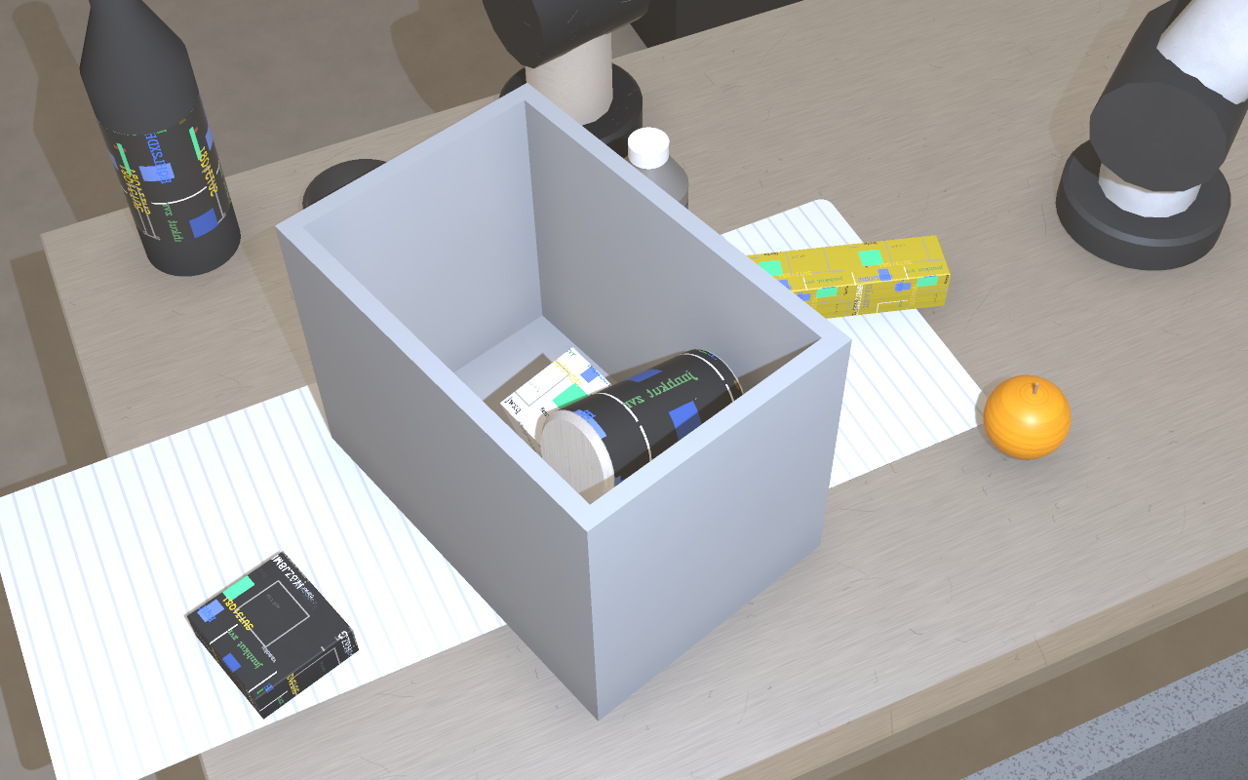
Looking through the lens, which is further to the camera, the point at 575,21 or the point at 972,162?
the point at 972,162

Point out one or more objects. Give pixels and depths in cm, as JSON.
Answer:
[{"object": "box", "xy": [273, 634], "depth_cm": 100.8}]

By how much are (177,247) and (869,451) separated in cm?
55.3

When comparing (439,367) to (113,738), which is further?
(113,738)

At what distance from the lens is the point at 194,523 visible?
1.096 m

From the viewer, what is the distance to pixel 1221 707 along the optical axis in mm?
639

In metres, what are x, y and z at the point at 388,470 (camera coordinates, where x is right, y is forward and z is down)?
(-0.160, 1.067, 0.055)

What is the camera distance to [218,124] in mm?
2448

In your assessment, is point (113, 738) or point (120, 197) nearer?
point (113, 738)

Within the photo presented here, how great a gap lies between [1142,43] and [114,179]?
5.510 feet

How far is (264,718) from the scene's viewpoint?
3.283 ft

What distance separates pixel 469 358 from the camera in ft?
3.855

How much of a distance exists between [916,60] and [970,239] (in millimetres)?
219

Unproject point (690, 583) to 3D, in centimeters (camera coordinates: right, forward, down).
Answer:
(4.1, 96.3, 11.9)

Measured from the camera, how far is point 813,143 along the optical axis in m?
1.326

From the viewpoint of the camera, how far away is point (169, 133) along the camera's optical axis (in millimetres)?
1131

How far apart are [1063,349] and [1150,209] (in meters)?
0.137

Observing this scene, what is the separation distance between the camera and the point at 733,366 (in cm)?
100.8
